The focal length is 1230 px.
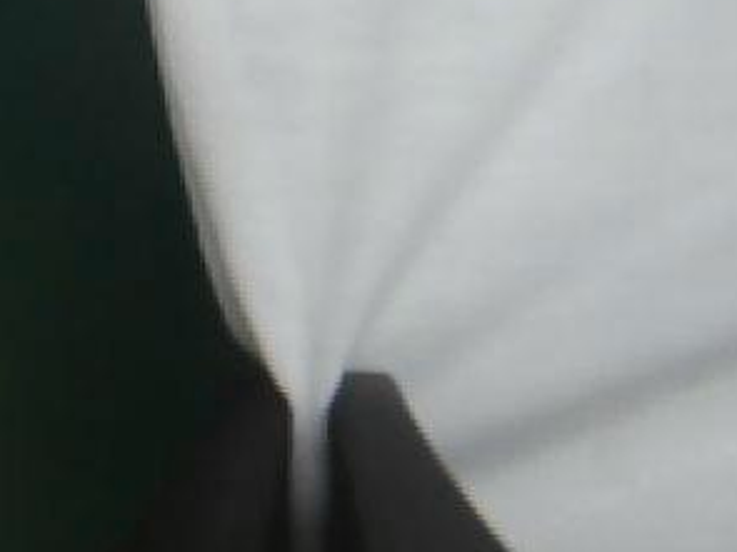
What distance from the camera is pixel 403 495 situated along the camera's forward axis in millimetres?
94

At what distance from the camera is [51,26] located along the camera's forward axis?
0.190 meters

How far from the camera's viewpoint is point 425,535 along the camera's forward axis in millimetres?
89

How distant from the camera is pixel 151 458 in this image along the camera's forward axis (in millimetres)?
199

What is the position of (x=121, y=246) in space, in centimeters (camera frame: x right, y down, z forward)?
(-3.9, -0.5, 19.5)

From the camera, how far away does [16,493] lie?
19.8cm

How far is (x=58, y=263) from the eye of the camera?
7.67 inches

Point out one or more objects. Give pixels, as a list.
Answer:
- cloth (640,51)

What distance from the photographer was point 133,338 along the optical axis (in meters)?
0.197

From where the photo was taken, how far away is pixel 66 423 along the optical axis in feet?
0.649
